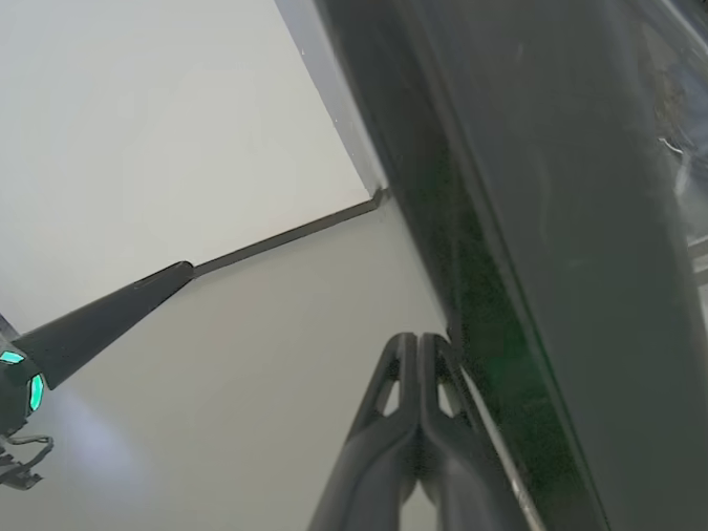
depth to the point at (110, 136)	123.7 centimetres
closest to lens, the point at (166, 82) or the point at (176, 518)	the point at (176, 518)
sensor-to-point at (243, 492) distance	75.4 centimetres
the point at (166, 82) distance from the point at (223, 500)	87.8 centimetres
